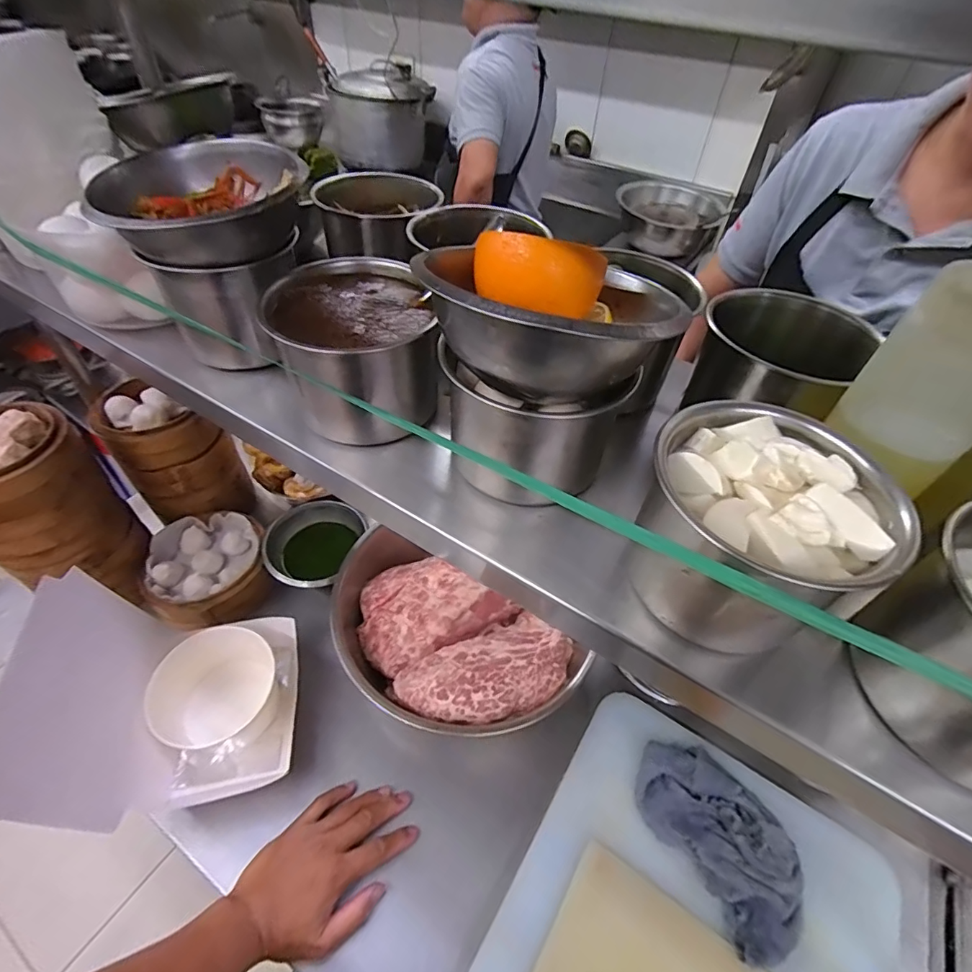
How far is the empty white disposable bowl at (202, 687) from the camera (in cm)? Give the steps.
Edges: (144, 694), (277, 694)
True size ≈ 16.0 cm
Size in the image = 277 - 144 = 133 px
Focal length ≈ 490 px
Depth = focal length × true size / size in the image = 490 × 16.0 / 133 = 58.9 cm
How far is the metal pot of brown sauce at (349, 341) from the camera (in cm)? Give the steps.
Edges: (355, 257), (353, 447)
True size ≈ 14.0 cm
Size in the image = √((355 - 353)² + (447 - 257)²) = 190 px
Depth = focal length × true size / size in the image = 490 × 14.0 / 190 = 36.1 cm
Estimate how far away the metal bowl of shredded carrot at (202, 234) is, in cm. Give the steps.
Edges: (81, 208), (299, 198)
True size ≈ 16.3 cm
Size in the image = √((299 - 81)² + (208 - 198)²) = 218 px
Depth = focal length × true size / size in the image = 490 × 16.3 / 218 = 36.6 cm
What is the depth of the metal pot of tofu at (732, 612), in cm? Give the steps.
Edges: (631, 549), (919, 549)
True size ≈ 16.2 cm
Size in the image = 919 - 631 = 288 px
Depth = focal length × true size / size in the image = 490 × 16.2 / 288 = 27.6 cm
